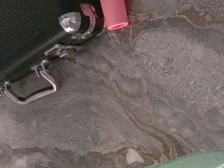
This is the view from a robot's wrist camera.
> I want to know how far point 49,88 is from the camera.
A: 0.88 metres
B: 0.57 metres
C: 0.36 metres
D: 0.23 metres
C: 0.36 metres
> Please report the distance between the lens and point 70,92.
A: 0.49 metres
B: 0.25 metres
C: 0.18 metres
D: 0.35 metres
D: 0.35 metres
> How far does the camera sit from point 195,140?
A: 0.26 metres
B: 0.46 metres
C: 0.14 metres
A: 0.26 metres
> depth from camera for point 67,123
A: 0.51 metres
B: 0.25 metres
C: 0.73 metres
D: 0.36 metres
D: 0.36 metres
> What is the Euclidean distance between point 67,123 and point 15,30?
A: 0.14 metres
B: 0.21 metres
A: 0.14 metres
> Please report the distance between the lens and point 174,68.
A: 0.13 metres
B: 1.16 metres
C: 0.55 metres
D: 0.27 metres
D: 0.27 metres
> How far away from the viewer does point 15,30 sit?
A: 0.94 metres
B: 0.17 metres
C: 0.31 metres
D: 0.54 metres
C: 0.31 metres
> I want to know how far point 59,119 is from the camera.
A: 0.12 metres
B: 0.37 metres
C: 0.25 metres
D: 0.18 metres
B: 0.37 metres
